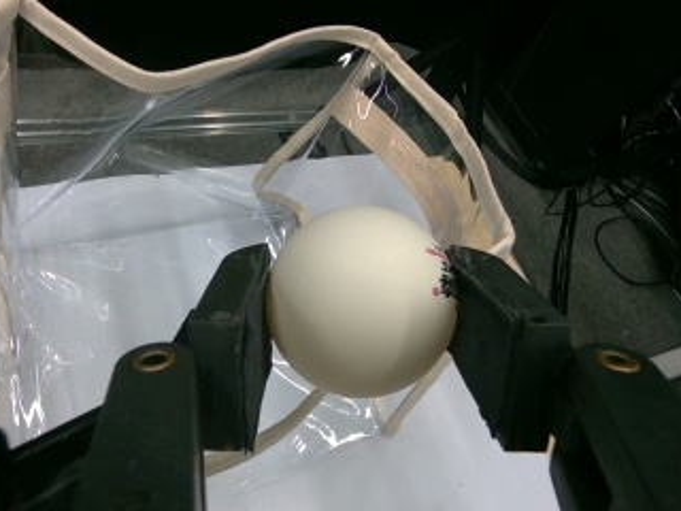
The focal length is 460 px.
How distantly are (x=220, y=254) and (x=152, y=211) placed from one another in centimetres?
6.8

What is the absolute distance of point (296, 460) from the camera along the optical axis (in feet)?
1.05

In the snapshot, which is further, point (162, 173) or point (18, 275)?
point (162, 173)

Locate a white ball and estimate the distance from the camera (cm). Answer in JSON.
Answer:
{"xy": [360, 297], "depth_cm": 8.5}

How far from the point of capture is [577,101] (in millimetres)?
1377

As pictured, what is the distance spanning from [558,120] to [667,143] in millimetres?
500

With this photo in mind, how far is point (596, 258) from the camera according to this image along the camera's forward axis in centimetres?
146.2

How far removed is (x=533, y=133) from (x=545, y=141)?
0.05m

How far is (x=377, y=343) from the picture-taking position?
0.277 ft

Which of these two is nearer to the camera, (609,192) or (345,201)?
(345,201)

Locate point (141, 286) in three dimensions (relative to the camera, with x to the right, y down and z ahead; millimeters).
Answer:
(-154, 24, 350)

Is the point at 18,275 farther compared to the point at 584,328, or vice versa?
the point at 584,328

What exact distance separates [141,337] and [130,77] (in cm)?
19.7

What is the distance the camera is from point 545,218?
58.83 inches

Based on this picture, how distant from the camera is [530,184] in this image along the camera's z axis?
1556mm

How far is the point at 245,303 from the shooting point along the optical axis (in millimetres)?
77

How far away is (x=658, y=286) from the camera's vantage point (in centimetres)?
147.7

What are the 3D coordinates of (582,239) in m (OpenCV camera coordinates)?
(0.760, -0.051, 1.488)
